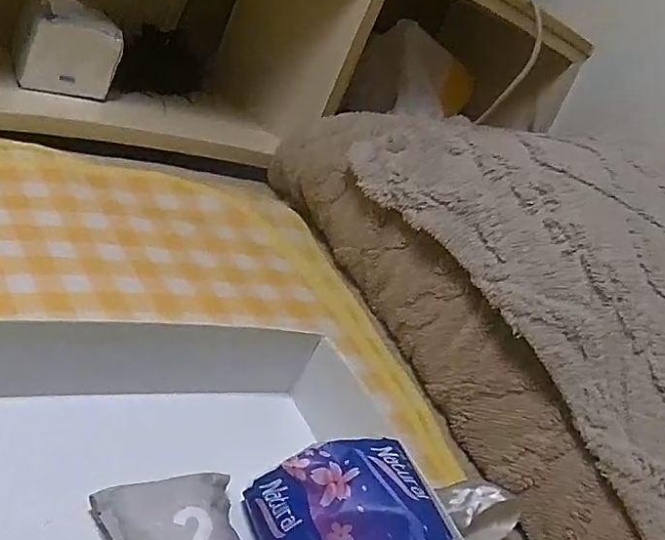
What distance is there between the surface at (464,250) and the shallow white box at (56,349)? No need to be exact. -> roughly 33 cm
Between the surface at (208,465) and the beige fleece blanket at (643,314), which is nearer the lens? -> the surface at (208,465)
What's the range from the camera to the shallow white box at (56,349)? No need to be exact. -> roughly 36 cm
I want the one farther from the camera, the surface at (599,71) or the surface at (198,260). -> the surface at (599,71)
Let me check the distance from the beige fleece blanket at (643,314) to the surface at (198,260). No need to be exact. -> roughly 34 cm
Seen from the camera, which is farther off, the surface at (182,22) or the surface at (37,211)? -> the surface at (182,22)
What's the range from the camera to the surface at (190,168)? No need to be exact. -> roughly 75 cm
So how far away from us is the surface at (464,250) in this picture? No need to be exact. -> roughly 57 cm
